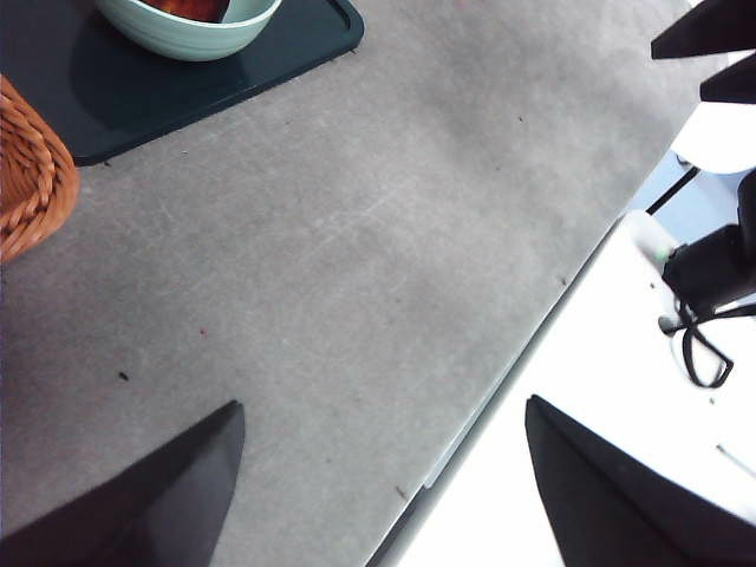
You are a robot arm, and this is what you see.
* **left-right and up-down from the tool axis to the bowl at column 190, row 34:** left by 11.1 centimetres / up by 9.6 centimetres
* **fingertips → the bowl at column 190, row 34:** 27.1 centimetres
